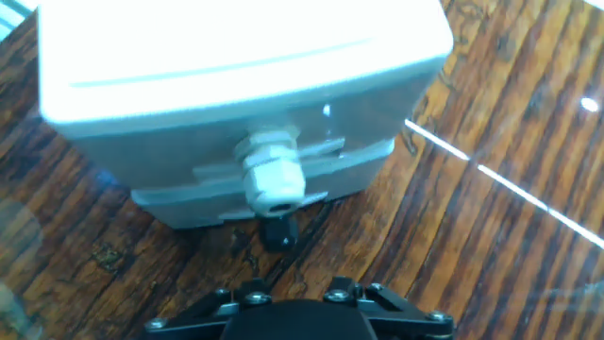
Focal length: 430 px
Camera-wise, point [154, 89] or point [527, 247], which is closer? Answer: point [154, 89]
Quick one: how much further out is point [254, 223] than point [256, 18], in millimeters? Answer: about 173 mm
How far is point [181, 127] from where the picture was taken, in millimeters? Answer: about 173 mm
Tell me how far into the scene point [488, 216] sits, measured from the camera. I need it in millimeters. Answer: about 357 mm
